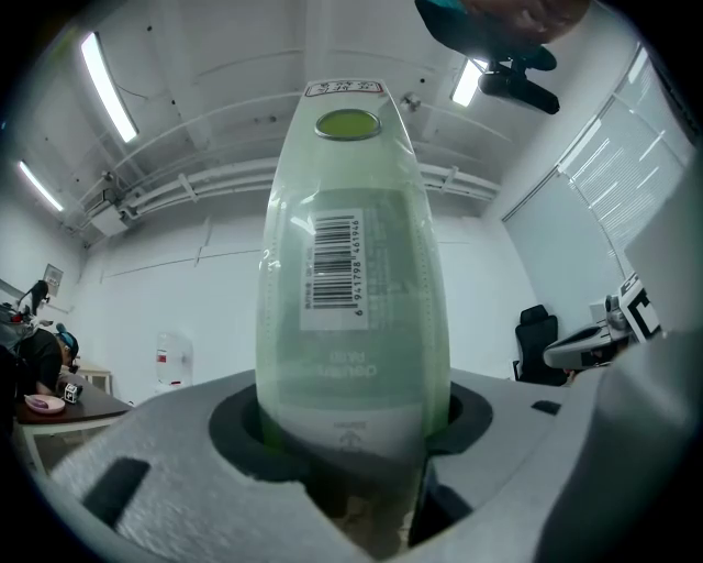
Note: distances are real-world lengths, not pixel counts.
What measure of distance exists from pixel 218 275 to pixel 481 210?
3609 mm

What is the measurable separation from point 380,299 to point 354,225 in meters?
0.03

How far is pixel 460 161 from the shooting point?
186.2 cm

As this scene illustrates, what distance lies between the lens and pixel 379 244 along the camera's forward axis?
0.07m

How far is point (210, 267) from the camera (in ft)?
4.62

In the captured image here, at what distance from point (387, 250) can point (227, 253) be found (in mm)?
1950

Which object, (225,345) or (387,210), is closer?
(387,210)

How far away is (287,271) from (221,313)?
5.505ft

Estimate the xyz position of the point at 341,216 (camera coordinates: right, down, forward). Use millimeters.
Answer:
(-5, -30, 73)

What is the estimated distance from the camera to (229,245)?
1523mm

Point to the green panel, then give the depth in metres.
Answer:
(352, 287), 0.066 metres

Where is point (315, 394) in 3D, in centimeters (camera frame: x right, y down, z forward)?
(-1.4, 4.5, 5.7)

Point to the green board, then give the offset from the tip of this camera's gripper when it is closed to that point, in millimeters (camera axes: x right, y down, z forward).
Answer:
(354, 320), offset (-7, -38, -47)

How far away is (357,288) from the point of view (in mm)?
65

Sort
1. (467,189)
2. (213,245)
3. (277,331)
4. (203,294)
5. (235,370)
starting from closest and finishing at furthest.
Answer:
(277,331) < (235,370) < (203,294) < (213,245) < (467,189)

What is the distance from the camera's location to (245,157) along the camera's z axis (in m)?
1.67

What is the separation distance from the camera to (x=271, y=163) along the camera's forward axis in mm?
1271

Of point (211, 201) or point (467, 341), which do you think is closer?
point (467, 341)

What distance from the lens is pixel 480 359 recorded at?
1.33 metres
